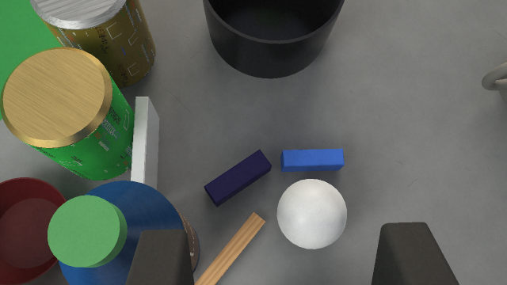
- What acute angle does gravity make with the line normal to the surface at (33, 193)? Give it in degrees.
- About 58 deg.
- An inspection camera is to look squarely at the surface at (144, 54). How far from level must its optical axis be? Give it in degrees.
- About 0 deg.
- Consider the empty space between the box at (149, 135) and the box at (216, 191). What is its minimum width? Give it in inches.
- About 1.7 inches.
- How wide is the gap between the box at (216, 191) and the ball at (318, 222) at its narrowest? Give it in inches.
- About 1.0 inches.
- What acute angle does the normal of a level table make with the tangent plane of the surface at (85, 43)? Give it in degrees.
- About 0 deg.
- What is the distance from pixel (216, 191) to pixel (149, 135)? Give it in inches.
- About 2.9 inches.
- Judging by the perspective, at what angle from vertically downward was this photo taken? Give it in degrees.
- About 17 deg.
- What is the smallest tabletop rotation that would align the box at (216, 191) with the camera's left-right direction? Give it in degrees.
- About 35 deg.
